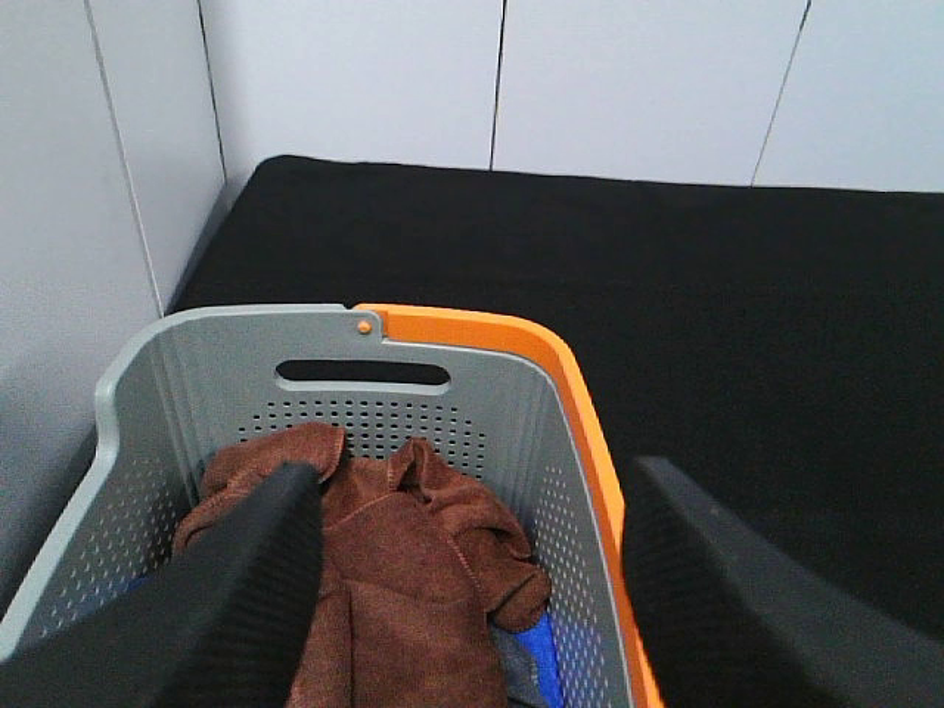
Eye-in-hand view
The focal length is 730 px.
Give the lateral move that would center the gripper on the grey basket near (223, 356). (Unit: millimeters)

left by 151 millimetres

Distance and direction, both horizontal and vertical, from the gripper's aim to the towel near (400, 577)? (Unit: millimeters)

left by 38 millimetres / down by 229 millimetres

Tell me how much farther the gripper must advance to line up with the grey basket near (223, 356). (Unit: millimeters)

324 millimetres

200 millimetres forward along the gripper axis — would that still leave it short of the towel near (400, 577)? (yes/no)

yes

